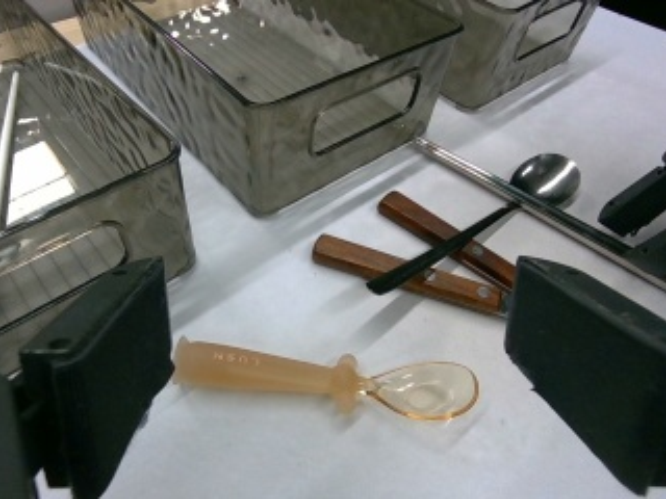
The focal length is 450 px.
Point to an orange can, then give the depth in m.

This photo doesn't show any orange can.

